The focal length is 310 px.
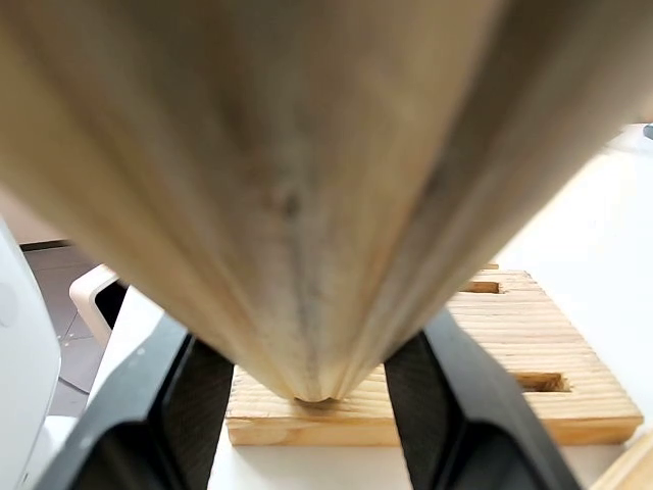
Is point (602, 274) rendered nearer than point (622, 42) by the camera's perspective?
No

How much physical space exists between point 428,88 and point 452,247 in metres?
0.025

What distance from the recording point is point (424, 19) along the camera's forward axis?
0.033 metres

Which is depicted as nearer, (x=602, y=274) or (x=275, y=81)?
(x=275, y=81)

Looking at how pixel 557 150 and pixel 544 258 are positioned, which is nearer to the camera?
pixel 557 150

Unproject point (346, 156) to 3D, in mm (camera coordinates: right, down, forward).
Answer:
(3, -14, 40)

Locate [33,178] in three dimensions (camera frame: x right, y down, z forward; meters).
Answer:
(-0.035, -0.010, 0.038)

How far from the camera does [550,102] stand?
0.117ft

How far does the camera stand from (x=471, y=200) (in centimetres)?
4.5

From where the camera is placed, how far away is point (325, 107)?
3.7cm

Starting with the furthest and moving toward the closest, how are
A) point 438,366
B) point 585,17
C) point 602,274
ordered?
1. point 602,274
2. point 438,366
3. point 585,17

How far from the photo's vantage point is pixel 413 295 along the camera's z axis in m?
0.058

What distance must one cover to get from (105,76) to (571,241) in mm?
406

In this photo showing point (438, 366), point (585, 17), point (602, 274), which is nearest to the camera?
point (585, 17)

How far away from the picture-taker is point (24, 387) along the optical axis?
13.9 centimetres

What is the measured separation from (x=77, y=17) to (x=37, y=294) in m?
0.203

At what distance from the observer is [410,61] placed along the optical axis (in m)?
0.035

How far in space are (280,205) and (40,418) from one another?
0.603ft

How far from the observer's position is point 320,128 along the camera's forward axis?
0.125 ft

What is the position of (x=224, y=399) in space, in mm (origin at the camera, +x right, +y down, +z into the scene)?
(-25, 35, 79)

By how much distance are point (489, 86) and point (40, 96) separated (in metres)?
0.050

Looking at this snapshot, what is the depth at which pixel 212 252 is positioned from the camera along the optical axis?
0.049m

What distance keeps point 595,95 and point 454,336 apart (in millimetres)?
47
